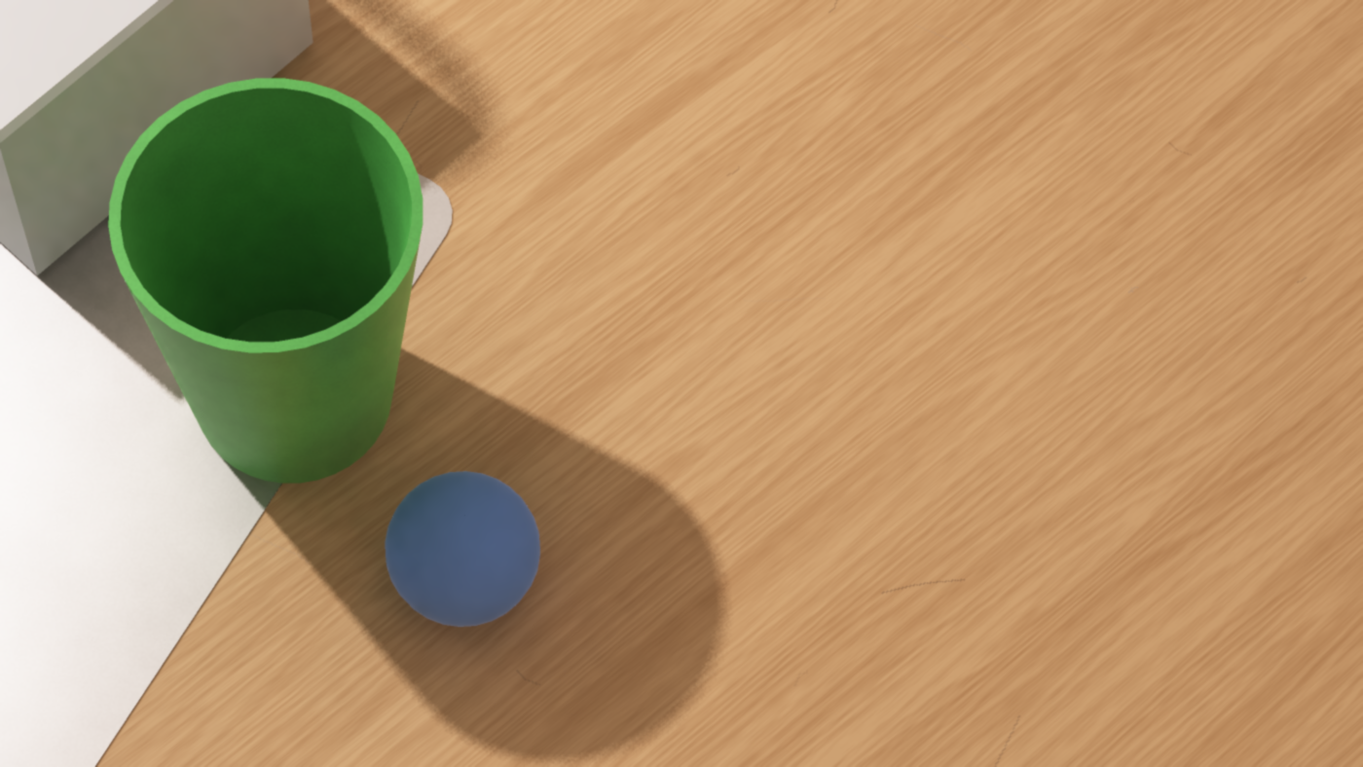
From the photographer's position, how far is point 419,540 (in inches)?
34.65

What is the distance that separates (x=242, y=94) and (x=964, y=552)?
24.2 cm

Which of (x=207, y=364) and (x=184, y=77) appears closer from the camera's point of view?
(x=207, y=364)

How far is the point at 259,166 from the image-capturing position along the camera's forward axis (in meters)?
0.887

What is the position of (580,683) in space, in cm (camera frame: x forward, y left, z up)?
(90.5, 2.8, -8.4)

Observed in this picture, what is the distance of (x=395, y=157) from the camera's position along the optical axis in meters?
0.853

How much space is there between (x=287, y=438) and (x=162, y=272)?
0.057 m

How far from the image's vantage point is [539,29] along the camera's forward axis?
0.997m

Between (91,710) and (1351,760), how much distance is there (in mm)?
349

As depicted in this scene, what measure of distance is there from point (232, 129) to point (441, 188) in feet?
0.371

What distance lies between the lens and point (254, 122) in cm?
87.0

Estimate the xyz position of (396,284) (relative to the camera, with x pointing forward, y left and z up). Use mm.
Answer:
(835, 73, 25)

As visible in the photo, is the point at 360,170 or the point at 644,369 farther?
the point at 644,369

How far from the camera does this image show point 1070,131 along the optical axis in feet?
3.247

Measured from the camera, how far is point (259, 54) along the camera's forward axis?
966mm

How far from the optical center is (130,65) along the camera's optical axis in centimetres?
91.0

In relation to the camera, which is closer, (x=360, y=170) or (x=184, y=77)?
(x=360, y=170)
